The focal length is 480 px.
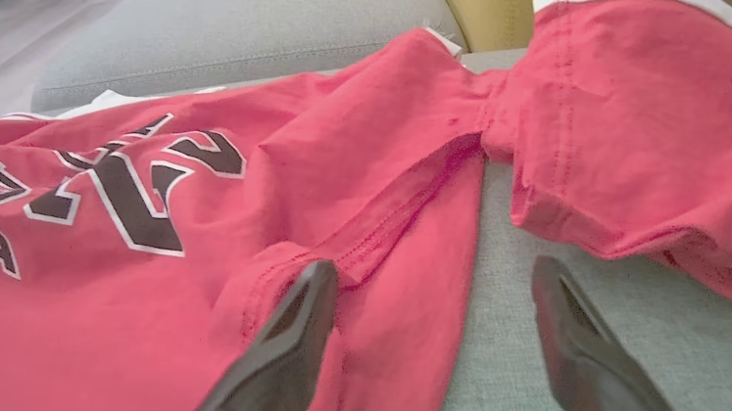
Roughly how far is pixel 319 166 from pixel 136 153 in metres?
0.084

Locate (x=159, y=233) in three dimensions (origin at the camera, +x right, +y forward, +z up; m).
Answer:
(-0.089, 0.223, -0.013)

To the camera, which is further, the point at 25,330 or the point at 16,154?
the point at 16,154

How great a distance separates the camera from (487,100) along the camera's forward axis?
277 mm

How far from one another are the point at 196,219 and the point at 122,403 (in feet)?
0.230

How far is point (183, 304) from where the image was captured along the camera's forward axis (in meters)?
0.195

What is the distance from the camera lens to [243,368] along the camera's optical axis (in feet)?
0.261

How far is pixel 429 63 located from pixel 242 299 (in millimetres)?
195

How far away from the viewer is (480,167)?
241mm

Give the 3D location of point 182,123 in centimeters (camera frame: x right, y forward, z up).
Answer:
(-10.3, 29.2, 4.6)

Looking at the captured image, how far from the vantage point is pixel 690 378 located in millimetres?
149

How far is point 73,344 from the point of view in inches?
7.34

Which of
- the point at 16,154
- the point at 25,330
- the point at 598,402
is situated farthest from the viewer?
the point at 16,154

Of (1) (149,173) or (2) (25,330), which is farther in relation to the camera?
(1) (149,173)

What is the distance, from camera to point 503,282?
19.1 centimetres

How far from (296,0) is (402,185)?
1.714 feet

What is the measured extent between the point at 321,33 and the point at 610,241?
0.508m

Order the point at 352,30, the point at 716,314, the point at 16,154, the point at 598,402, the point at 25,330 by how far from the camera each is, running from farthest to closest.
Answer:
the point at 352,30, the point at 16,154, the point at 25,330, the point at 716,314, the point at 598,402

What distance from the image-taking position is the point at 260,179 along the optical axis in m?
0.217

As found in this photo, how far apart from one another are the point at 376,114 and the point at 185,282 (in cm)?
12.7

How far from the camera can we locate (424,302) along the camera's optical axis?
0.180 meters

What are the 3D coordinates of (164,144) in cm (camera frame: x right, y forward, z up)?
(-9.4, 24.3, 2.8)
